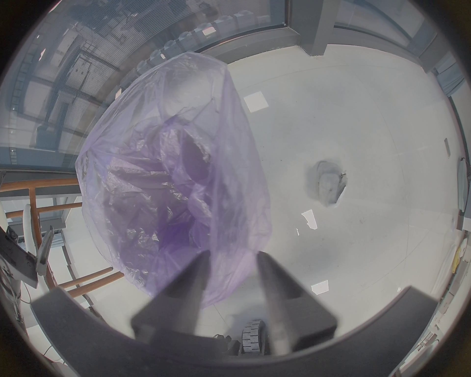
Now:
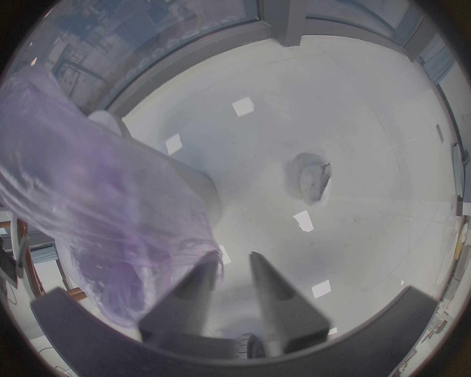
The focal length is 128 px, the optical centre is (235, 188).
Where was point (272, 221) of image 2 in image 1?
[290, 217]
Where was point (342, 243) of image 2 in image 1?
[347, 242]
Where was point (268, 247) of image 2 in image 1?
[285, 240]
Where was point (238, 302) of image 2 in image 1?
[253, 290]
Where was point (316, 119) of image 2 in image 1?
[334, 129]
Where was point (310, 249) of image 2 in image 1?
[321, 244]
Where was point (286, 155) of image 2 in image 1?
[307, 161]
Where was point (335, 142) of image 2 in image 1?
[349, 152]
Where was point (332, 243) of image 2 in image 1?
[339, 241]
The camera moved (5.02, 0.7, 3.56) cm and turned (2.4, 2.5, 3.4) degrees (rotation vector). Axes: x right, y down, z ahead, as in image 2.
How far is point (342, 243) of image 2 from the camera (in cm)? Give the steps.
In image 1: (347, 242)
Lens distortion: too large to triangulate
Estimated depth ≈ 23.9 cm
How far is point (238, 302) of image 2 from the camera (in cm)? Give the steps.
In image 1: (253, 290)
Lens distortion: too large to triangulate
Estimated depth ≈ 27.6 cm
